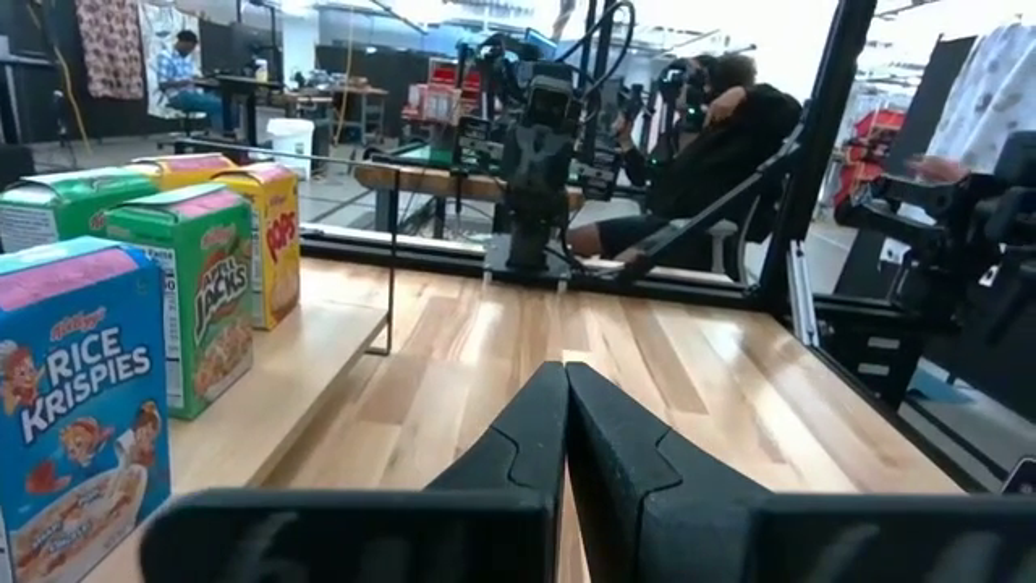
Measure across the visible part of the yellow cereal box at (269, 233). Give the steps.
Physical size ≈ 13.2 cm
Edge pixels: (252, 166), (290, 310)
Size in the image = √((290 − 252)² + (310 − 166)²) = 149 px
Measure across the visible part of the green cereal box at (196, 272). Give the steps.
Physical size ≈ 13.1 cm
Edge pixels: (168, 191), (234, 379)
Size in the image = √((234 − 168)² + (379 − 191)²) = 199 px
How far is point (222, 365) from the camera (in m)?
0.34
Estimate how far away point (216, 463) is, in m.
0.28
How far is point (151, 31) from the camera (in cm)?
422.9
